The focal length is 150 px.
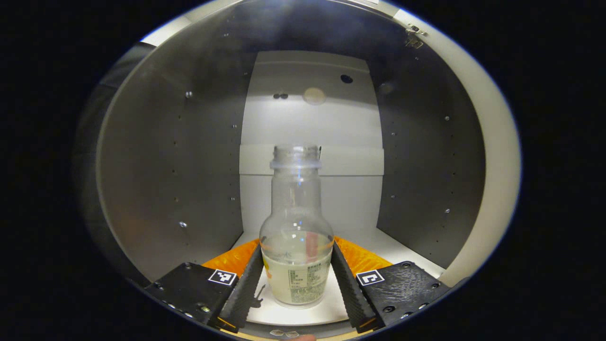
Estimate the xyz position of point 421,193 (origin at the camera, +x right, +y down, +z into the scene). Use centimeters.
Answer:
(20.7, 4.3, 20.0)

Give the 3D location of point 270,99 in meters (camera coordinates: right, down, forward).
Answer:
(-0.076, -0.198, 0.320)

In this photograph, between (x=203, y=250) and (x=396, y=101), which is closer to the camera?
(x=203, y=250)

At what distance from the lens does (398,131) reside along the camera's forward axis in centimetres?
26.5

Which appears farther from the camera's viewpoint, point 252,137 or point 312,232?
point 252,137

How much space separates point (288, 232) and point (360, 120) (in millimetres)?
342

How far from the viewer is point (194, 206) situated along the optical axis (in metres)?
0.154

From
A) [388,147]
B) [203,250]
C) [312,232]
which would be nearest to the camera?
[312,232]

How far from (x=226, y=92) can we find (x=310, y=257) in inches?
11.66

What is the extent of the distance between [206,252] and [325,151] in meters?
0.311

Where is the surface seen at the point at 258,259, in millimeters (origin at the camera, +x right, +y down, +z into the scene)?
(-35, 79, 99)

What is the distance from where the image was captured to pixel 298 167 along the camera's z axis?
98mm

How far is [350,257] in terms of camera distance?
0.092m

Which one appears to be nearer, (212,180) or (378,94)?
(212,180)

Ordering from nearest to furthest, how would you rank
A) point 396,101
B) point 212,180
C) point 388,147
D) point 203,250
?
point 203,250 → point 212,180 → point 396,101 → point 388,147

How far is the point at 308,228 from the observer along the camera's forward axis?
0.097 meters

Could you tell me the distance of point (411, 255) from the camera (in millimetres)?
177

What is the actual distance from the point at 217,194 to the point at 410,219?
1.144 feet

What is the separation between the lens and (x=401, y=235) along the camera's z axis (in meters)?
0.235

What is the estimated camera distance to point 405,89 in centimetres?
20.9

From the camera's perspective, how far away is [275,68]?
12.60 inches

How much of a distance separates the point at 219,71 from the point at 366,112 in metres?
0.344

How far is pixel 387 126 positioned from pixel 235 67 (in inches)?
14.59
